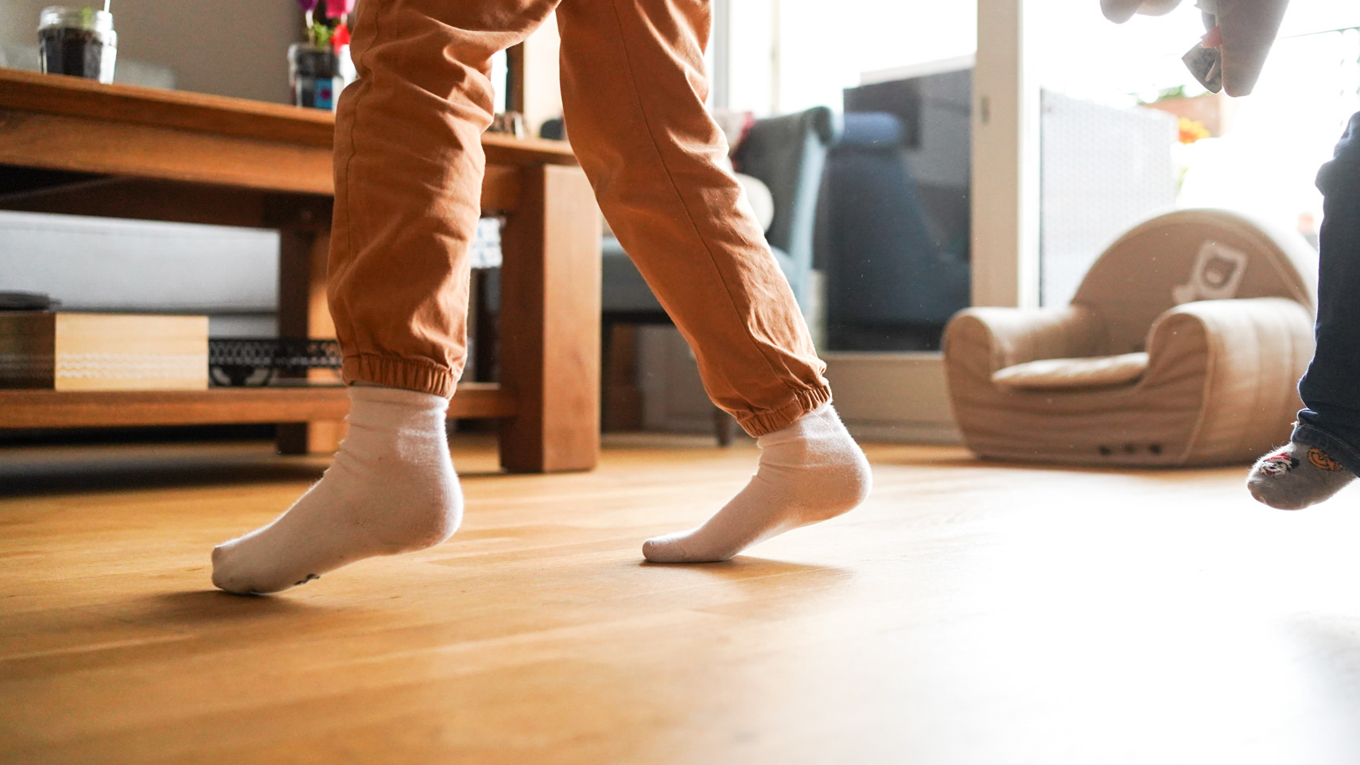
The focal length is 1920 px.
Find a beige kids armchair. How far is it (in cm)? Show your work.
Location: (1145, 352)
Edges: (954, 409), (1311, 298)
Size in pixels = √((1311 − 954)² + (409 − 298)²) = 374 px
Physical size ≈ 53.1 cm
Depth = focal length × physical size ÷ size in pixels = 1920 × 53.1 ÷ 374 = 272.6 cm
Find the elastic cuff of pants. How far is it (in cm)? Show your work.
Location: (398, 374)
Edges: (342, 365), (456, 384)
Size in pixels = √((456 − 342)² + (384 − 365)²) = 116 px
Physical size ≈ 8.0 cm
Depth = focal length × physical size ÷ size in pixels = 1920 × 8.0 ÷ 116 = 132.4 cm
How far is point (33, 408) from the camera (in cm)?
204.3
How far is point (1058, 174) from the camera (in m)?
3.290
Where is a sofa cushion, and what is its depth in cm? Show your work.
Location: (1072, 373)
Edges: (994, 381), (1147, 365)
Size in pixels = √((1147 − 994)² + (381 − 365)²) = 154 px
Physical size ≈ 21.5 cm
Depth = focal length × physical size ÷ size in pixels = 1920 × 21.5 ÷ 154 = 268.1 cm
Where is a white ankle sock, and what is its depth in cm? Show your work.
Location: (356, 497)
Edges: (232, 592), (445, 430)
Size in pixels = √((445 − 232)² + (592 − 430)²) = 268 px
Physical size ≈ 18.8 cm
Depth = focal length × physical size ÷ size in pixels = 1920 × 18.8 ÷ 268 = 134.7 cm
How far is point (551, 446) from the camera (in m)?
2.414
